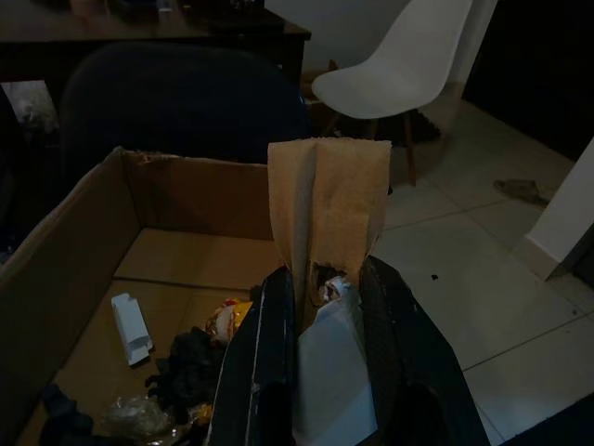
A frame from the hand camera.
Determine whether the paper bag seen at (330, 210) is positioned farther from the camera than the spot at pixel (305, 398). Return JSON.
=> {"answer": true}
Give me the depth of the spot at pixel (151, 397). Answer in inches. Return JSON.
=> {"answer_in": 17.4}
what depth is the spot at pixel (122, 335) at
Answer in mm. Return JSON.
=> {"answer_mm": 510}
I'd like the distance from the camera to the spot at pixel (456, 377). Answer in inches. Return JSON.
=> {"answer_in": 2.7}
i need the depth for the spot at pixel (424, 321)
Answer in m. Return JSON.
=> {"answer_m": 0.078}
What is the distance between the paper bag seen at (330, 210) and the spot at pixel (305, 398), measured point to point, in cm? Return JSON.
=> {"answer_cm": 4.8}
